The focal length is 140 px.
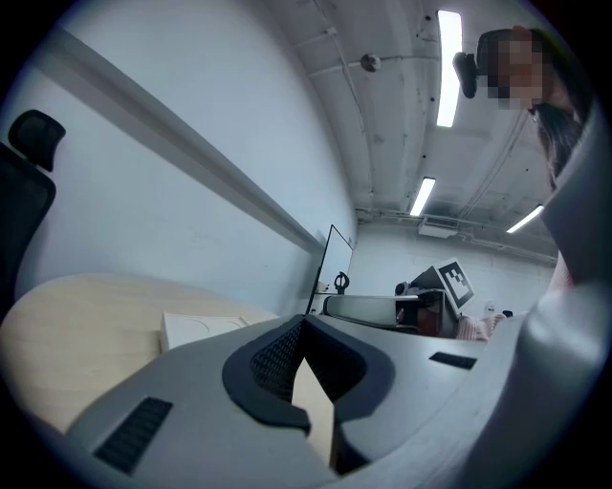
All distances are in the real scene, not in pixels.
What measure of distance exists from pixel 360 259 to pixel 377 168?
7.414ft

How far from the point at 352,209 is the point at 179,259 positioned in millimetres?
3222

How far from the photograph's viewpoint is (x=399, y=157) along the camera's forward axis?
78.55 inches

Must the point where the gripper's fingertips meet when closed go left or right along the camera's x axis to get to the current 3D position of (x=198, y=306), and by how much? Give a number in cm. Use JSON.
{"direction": "left", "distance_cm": 46.7}

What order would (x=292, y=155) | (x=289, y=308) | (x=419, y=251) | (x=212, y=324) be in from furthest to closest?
1. (x=419, y=251)
2. (x=289, y=308)
3. (x=292, y=155)
4. (x=212, y=324)

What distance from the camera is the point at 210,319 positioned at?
0.33 metres

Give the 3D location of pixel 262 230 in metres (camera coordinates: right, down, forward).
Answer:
(-0.349, -0.082, 1.174)

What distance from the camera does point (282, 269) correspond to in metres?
1.47

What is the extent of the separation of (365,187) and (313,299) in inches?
95.22

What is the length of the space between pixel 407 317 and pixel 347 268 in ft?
7.80

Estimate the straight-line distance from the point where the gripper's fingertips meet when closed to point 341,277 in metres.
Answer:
1.33

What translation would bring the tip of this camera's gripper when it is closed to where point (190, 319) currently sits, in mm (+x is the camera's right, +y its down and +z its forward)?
(-293, 146, 171)

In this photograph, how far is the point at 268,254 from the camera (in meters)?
1.27

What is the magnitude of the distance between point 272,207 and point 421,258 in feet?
12.53

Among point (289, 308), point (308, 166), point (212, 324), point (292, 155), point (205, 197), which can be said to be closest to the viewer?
point (212, 324)

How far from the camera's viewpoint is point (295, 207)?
1.26 meters

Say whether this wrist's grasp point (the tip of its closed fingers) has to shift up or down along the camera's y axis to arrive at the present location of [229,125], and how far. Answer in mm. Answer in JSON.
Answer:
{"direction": "up", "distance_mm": 681}

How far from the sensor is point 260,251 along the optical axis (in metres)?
1.18

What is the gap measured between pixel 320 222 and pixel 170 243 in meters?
1.49

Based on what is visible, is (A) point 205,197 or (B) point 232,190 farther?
(B) point 232,190

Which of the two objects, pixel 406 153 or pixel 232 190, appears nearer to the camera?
pixel 232 190

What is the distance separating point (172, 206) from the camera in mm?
580

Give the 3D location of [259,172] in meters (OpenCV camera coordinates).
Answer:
(-0.291, -0.444, 0.868)

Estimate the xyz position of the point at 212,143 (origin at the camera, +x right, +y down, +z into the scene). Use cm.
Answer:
(-45.5, -48.2, 56.7)

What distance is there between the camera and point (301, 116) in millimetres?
1137

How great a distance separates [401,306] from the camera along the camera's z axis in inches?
5.12
